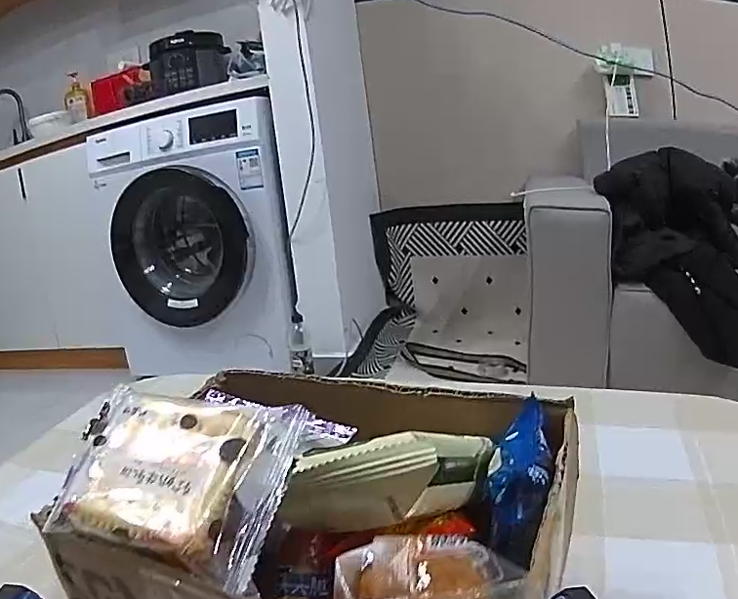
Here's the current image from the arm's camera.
farther item, the surface at [272, 419] vs the surface at [387, 180]: the surface at [387, 180]
lens-to-surface at [41, 205] distance: 7.5 feet
nearer the camera, the surface at [55, 538] or the surface at [378, 290]: the surface at [55, 538]
the surface at [122, 228] depth from viewpoint: 6.8 feet
point-to-point distance the surface at [495, 270]–the surface at [122, 228]: 4.8 feet
